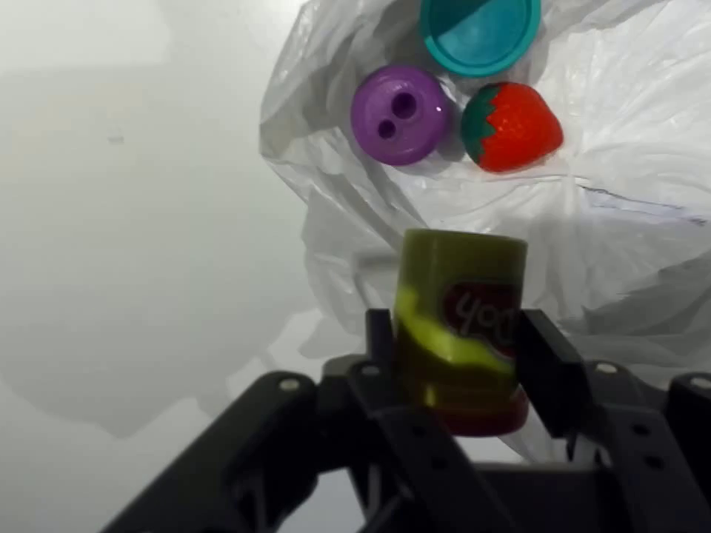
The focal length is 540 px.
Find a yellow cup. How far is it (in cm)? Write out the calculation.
Pixel: (459, 293)
Edges: (460, 232), (460, 434)
Apparent span = 434 − 232 = 202 px
Physical span ≈ 6.0 cm
Depth = focal length × physical span / apparent span = 540 × 6.0 / 202 = 16.0 cm
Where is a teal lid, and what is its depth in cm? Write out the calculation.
Pixel: (478, 32)
Edges: (424, 38), (533, 38)
Apparent span = 533 − 424 = 109 px
Physical span ≈ 4.6 cm
Depth = focal length × physical span / apparent span = 540 × 4.6 / 109 = 22.8 cm
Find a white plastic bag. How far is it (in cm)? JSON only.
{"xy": [669, 215], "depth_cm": 28.9}
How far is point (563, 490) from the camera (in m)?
0.091
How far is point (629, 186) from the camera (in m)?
0.287
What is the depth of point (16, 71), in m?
0.335
